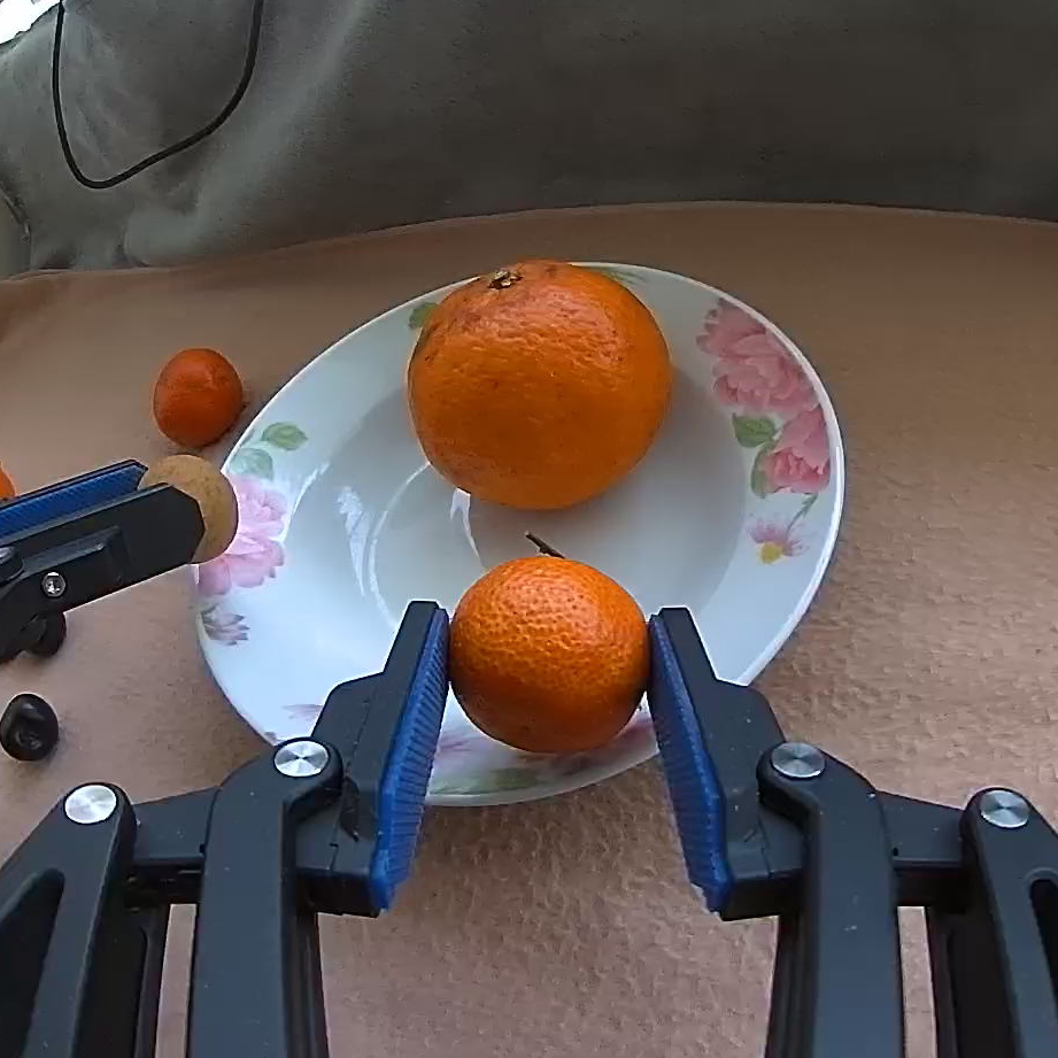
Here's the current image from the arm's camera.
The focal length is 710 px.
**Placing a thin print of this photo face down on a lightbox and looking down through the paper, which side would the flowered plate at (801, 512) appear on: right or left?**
left

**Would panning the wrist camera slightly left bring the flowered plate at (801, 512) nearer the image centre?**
no

